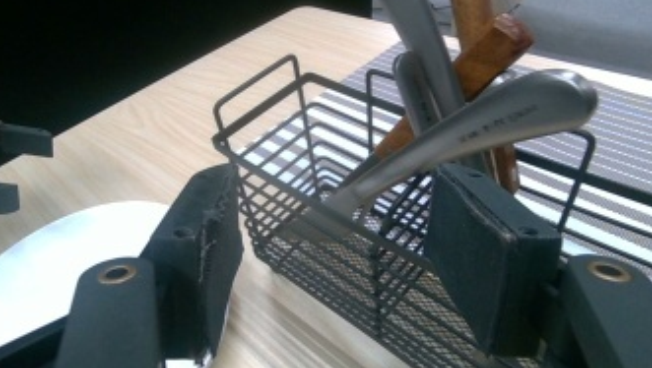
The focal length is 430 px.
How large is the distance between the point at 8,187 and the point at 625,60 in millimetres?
1976

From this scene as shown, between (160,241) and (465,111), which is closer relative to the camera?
(160,241)

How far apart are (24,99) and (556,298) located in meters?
1.296

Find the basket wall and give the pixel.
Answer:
(272,193)

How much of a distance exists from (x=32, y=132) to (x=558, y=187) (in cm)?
43.5

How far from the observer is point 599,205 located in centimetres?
33.4

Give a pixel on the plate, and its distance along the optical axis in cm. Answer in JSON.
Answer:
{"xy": [46, 260], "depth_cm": 33.5}

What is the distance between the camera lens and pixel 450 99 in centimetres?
16.4

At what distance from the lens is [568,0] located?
6.742 ft

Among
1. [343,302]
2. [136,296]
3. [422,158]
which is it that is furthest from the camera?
[343,302]

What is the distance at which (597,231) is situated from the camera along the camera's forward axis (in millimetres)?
317

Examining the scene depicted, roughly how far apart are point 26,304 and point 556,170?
362 millimetres

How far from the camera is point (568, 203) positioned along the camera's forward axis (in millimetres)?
199

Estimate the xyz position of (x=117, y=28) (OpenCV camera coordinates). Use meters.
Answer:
(-0.594, -0.443, 1.155)

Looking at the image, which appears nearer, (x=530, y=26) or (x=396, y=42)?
(x=396, y=42)

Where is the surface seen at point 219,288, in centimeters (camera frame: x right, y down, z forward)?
(-2.0, 2.0, 8.0)

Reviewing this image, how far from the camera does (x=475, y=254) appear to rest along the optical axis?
81mm

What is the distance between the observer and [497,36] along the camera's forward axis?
148mm

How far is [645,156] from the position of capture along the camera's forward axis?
1.224 ft
